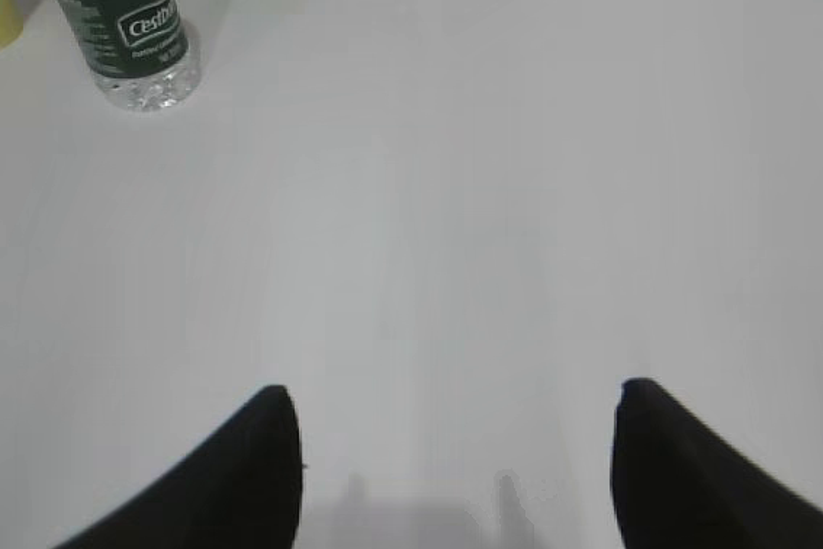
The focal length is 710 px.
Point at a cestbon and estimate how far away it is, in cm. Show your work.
Position in the image: (124, 38)
Endpoints: (80, 50), (177, 6)
Size in pixels = √((177 − 80)² + (50 − 6)²) = 107 px
Actual size ≈ 5.6 cm
Depth = focal length × actual size ÷ size in pixels = 710 × 5.6 ÷ 107 = 37.2 cm
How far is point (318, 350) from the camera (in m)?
0.33
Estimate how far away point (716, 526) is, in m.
0.08
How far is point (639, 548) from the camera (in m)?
0.11
